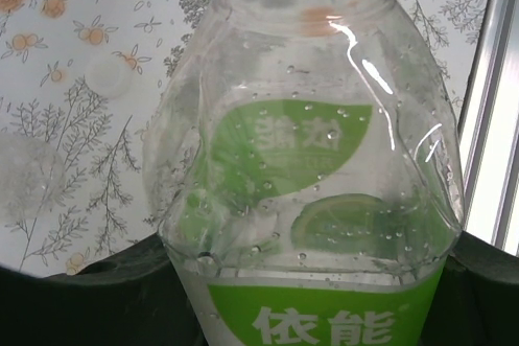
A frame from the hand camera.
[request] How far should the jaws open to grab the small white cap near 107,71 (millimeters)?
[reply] roughly 37 millimeters
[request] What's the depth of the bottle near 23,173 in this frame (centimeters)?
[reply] roughly 30.5 centimeters
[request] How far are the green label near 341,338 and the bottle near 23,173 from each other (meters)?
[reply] roughly 0.321 meters
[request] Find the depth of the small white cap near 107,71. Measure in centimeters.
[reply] roughly 31.6 centimeters
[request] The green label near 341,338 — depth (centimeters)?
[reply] roughly 7.6 centimeters
